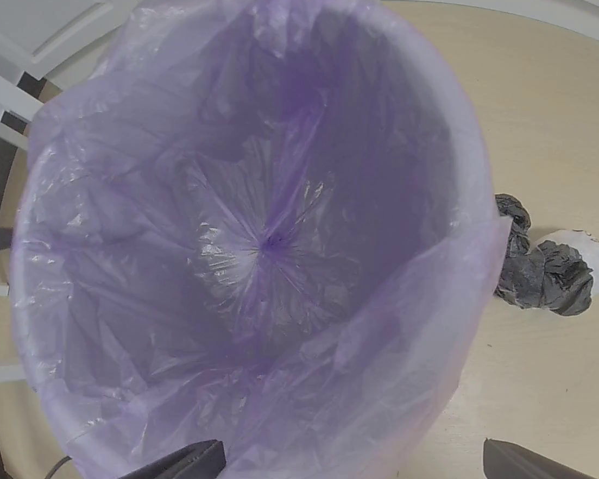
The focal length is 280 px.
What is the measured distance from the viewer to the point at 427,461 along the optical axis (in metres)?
0.231

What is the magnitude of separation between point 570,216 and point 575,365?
0.624 ft

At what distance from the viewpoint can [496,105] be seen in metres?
0.330

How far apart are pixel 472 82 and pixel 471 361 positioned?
0.388 m

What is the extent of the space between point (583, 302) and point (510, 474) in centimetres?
25.7

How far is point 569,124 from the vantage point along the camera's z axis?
0.965 feet

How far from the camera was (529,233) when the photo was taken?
275mm

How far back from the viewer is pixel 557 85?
1.032 feet

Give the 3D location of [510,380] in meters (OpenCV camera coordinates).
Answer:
(0.237, 0.150, 0.233)

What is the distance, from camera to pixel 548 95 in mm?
314

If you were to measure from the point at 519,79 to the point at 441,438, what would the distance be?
52.0 centimetres

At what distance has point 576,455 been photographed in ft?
0.567

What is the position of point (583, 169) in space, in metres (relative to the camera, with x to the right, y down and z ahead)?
(0.377, -0.123, 0.272)

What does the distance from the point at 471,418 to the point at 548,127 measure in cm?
40.7

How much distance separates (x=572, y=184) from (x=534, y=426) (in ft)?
1.046

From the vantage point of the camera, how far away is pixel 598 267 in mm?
177

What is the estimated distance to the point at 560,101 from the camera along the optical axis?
1.007 ft

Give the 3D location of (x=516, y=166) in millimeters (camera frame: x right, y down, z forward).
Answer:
(270, -109, 300)
